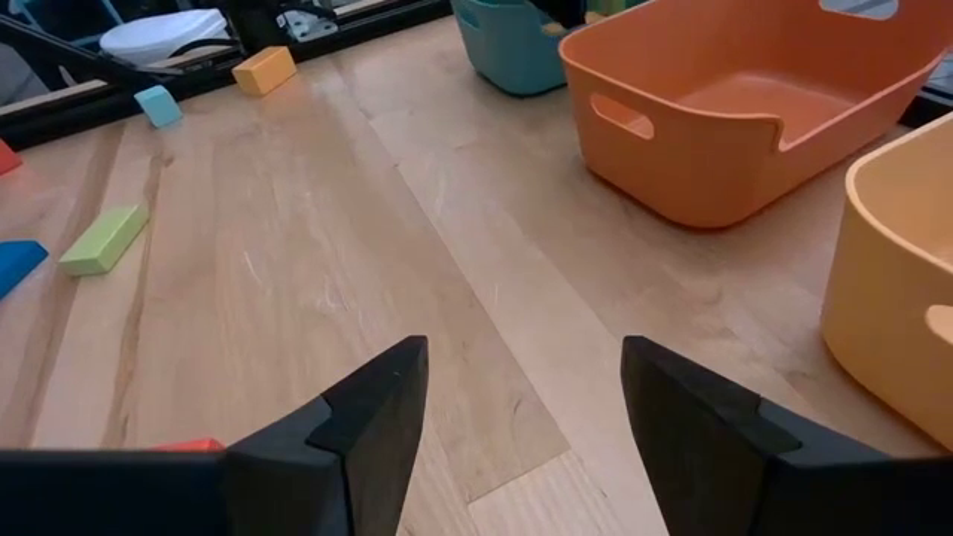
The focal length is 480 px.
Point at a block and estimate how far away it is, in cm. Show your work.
Position in the image: (97, 250)
Edge pixels: (75, 274), (138, 206)
Size in pixels = sqrt((138 - 75)^2 + (274 - 206)^2) = 93 px
Real size ≈ 6.4 cm
Distance from the camera = focal length * real size / size in pixels = 480 * 6.4 / 93 = 33.0 cm
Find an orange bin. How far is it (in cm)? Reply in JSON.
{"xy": [733, 90], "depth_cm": 36.6}
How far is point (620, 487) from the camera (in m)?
0.18
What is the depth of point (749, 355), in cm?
21.2
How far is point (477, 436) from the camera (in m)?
0.21
